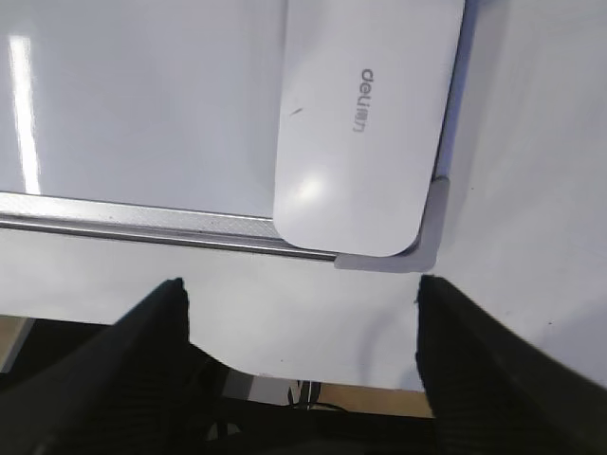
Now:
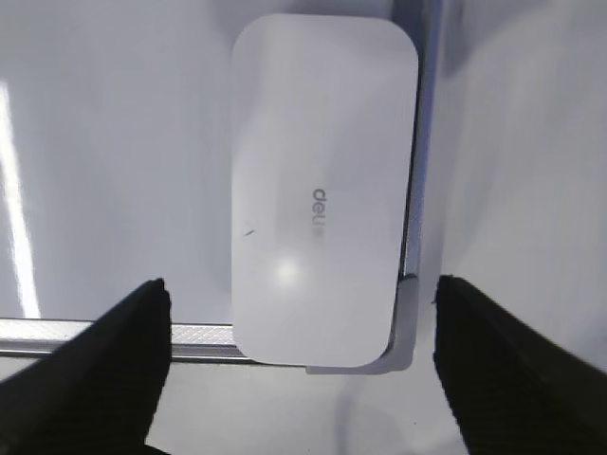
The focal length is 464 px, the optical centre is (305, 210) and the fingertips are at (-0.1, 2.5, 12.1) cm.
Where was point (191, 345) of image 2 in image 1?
[227, 234]
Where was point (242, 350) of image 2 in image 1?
[280, 230]
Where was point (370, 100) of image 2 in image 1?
out of view
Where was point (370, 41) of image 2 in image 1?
out of view
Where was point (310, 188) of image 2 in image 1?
[359, 68]
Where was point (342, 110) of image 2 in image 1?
out of view
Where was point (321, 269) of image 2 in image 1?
[362, 154]
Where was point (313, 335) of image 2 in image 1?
[348, 220]
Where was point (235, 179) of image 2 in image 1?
[287, 57]
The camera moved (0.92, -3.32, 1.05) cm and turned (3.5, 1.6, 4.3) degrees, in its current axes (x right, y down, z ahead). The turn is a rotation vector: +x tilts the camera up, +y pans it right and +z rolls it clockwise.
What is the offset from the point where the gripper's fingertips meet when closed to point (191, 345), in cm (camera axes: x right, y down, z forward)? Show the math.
Match in image 1: (227, 234)
Lens distortion: small
Corrected for the turn = (227, 234) rotated by (-3.5, -1.6, -4.3) degrees = (216, 269)
Parallax in y = 269 − 345 = -76 px
Pixels from centre = 269 − 210 = 59 px
Depth = (focal length × move down − pixels from centre × move ahead) ÷ parallax = (464 × (-3.32) − 59 × 1.05) ÷ (-76) = (-1540.48 − 61.95) ÷ (-76) = -1602.43 ÷ (-76) = 21.1 cm
Right of the camera = (x − centre x) × depth ÷ focal length = (191 − 305) × 21.1 ÷ 464 = -5.2 cm
Down from the camera = (y − centre y) × depth ÷ focal length = (345 − 210) × 21.1 ÷ 464 = 6.1 cm
Offset = (right, down, depth) − fingertips = (-5.2, 6.1, 21.1) − (-0.1, 2.5, 12.1) = (-5.1, 3.6, 9.0) cm
Between the fingers? no
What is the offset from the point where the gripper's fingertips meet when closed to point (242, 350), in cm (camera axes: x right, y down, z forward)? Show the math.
Match in image 1: (280, 230)
Lens distortion: small
Corrected for the turn = (280, 230) rotated by (-3.5, -1.6, -4.3) degrees = (269, 261)
Parallax in y = 261 − 350 = -89 px
Pixels from centre = 261 − 210 = 51 px
Depth = (focal length × move down − pixels from centre × move ahead) ÷ parallax = (464 × (-3.32) − 51 × 1.05) ÷ (-89) = (-1540.48 − 53.55) ÷ (-89) = -1594.03 ÷ (-89) = 17.9 cm
Right of the camera = (x − centre x) × depth ÷ focal length = (242 − 305) × 17.9 ÷ 464 = -2.4 cm
Down from the camera = (y − centre y) × depth ÷ focal length = (350 − 210) × 17.9 ÷ 464 = 5.4 cm
Offset = (right, down, depth) − fingertips = (-2.4, 5.4, 17.9) − (-0.1, 2.5, 12.1) = (-2.3, 2.9, 5.8) cm
Between the fingers? no
